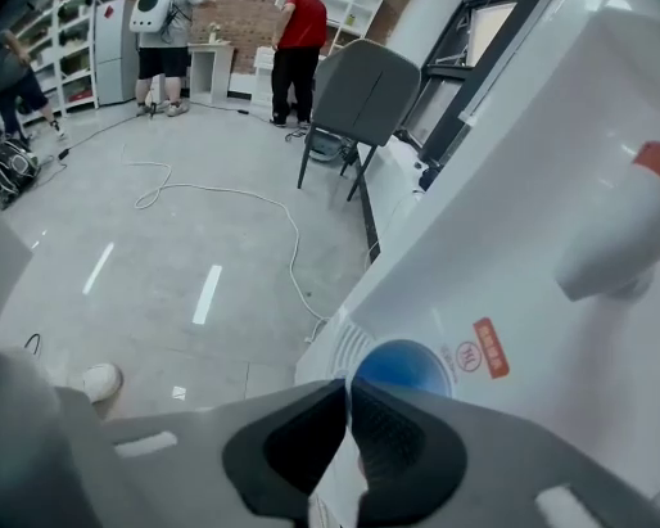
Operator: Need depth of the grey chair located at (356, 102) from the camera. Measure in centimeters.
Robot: 70.5cm
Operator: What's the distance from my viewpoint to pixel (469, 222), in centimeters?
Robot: 8.7cm
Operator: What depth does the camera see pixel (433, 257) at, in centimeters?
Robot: 11.0cm
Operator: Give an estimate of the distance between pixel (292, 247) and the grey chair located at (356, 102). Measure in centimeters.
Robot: 69.3cm
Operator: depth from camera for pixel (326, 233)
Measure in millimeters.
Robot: 989mm
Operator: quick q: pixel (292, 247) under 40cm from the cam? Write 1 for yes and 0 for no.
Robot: 0
